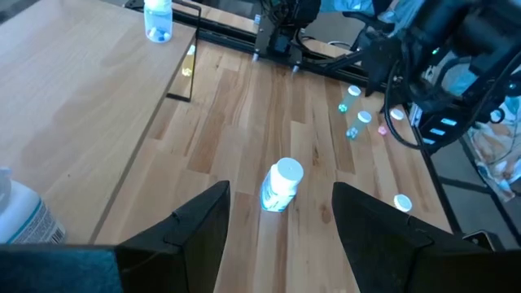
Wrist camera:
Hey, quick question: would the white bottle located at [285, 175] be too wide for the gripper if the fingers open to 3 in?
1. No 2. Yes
1
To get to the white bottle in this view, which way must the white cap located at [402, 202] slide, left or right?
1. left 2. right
1
